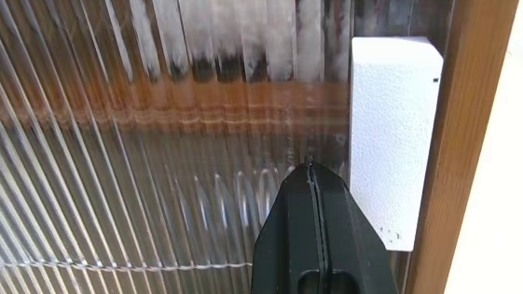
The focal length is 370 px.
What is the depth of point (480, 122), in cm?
8.7
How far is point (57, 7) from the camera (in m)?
0.087
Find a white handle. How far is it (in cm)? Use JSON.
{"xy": [392, 137], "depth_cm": 8.6}
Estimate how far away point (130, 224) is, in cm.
12.2
